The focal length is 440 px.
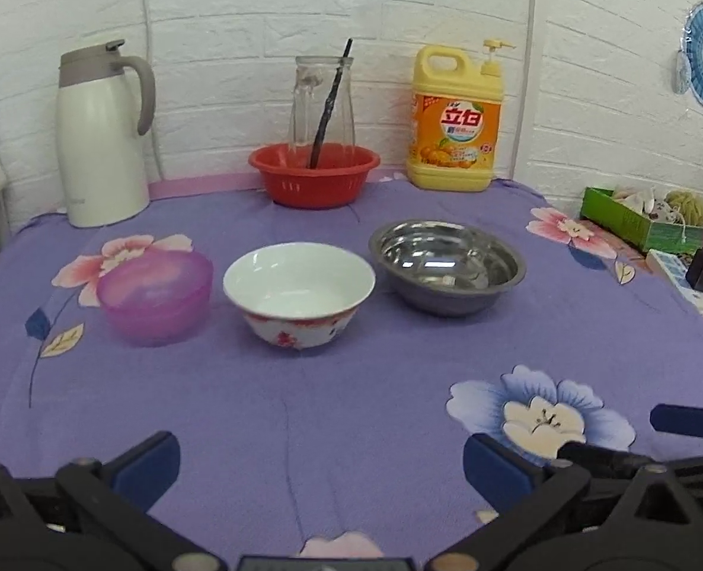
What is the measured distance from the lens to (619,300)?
1.438 ft

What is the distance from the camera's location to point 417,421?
0.282 meters

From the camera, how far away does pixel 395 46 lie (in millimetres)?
672

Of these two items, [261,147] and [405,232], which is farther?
[261,147]

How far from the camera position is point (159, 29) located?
1.825ft

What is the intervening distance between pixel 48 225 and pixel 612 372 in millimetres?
740

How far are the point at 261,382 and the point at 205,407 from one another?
0.147 ft

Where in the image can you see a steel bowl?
(448, 274)

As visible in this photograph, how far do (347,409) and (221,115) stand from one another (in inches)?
21.94

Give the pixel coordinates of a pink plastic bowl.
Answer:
(156, 297)

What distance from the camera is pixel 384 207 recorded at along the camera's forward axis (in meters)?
0.617

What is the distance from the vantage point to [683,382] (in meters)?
0.320

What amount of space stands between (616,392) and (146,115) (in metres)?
0.611

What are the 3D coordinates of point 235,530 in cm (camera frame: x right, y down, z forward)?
(-6.1, 12.9, 20.3)

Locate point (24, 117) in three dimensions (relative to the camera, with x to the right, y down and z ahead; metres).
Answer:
(-0.530, -0.296, 0.543)

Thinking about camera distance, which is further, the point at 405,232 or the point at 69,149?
the point at 69,149

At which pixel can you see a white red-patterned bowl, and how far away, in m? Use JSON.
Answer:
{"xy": [300, 297], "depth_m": 0.376}

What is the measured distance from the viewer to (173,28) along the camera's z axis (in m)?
0.562

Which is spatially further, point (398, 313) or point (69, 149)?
point (69, 149)

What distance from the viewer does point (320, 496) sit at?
0.228 meters
